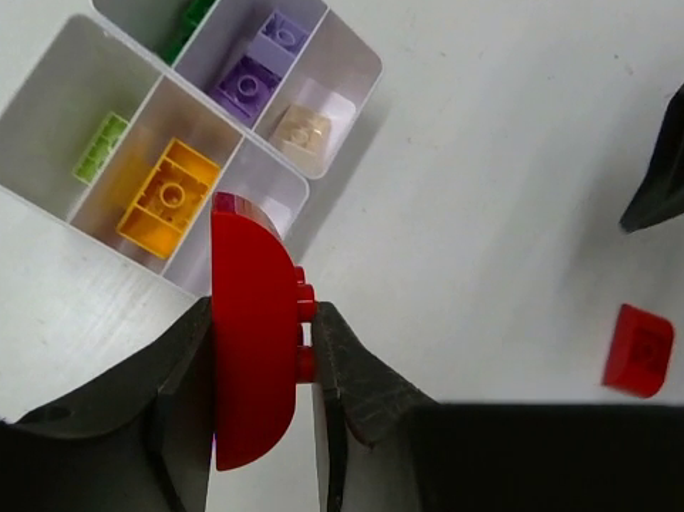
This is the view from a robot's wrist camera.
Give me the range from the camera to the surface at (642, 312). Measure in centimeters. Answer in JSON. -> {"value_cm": 42.8}
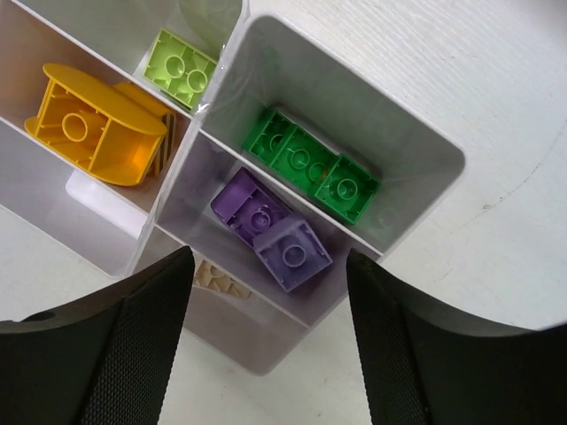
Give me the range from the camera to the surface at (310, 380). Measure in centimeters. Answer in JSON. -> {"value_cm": 26.8}
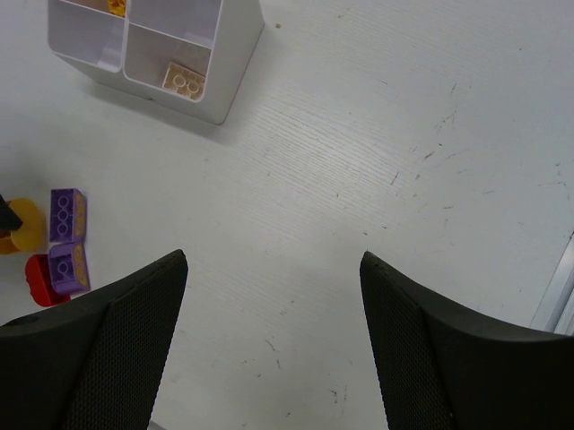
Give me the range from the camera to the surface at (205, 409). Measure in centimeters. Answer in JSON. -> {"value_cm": 39.3}
